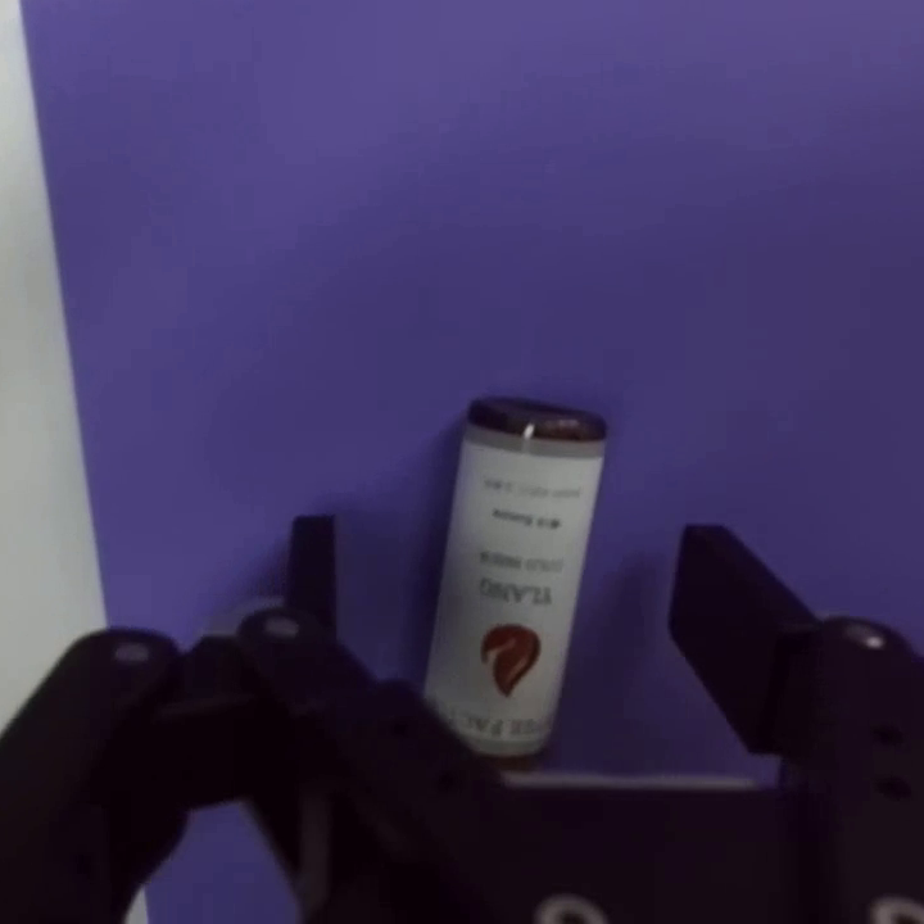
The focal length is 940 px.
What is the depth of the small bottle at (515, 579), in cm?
15.9
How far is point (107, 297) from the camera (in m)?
0.163
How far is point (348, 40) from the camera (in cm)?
15.8
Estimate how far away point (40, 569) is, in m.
0.173
